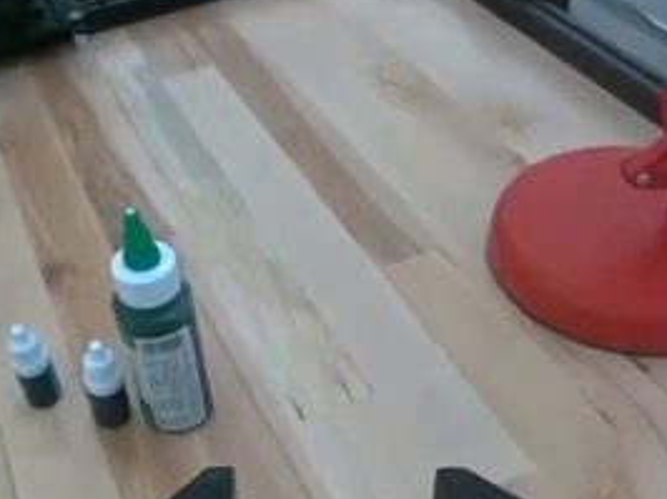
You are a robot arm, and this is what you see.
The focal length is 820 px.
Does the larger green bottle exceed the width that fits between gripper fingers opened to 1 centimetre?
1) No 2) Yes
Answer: 2)
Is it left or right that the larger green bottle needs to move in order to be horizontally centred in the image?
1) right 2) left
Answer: 1)
